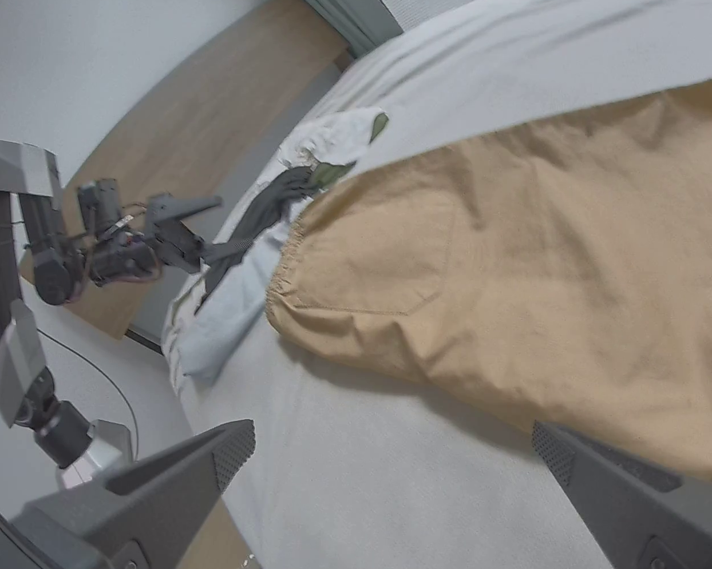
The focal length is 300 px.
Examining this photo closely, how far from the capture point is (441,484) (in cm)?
15.2

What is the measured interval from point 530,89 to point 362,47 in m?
1.223

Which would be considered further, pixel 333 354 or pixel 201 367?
pixel 201 367

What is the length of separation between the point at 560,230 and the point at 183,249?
402mm

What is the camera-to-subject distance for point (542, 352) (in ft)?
0.417

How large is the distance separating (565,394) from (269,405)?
0.286 m

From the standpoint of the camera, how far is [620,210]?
141 mm

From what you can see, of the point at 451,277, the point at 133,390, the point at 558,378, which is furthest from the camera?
the point at 133,390

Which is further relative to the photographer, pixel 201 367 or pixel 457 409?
pixel 201 367

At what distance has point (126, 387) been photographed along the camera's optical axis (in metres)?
0.852

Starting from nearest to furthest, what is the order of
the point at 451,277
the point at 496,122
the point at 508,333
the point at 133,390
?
1. the point at 508,333
2. the point at 451,277
3. the point at 496,122
4. the point at 133,390

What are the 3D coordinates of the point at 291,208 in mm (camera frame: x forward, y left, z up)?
(475, 107, 123)

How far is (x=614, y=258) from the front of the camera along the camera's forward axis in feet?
0.426

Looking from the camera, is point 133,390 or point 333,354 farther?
point 133,390

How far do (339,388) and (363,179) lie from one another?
218mm

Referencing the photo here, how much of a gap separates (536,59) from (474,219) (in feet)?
0.966

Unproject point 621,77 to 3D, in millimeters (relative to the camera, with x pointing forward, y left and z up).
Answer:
(183, -257, 207)

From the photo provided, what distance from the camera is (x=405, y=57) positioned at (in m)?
0.669

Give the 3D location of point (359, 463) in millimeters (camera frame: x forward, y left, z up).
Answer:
(198, 0, -131)

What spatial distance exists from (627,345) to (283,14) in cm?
151.3

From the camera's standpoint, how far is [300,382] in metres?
0.291

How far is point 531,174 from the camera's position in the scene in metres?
0.200

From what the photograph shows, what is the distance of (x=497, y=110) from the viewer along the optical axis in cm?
29.2
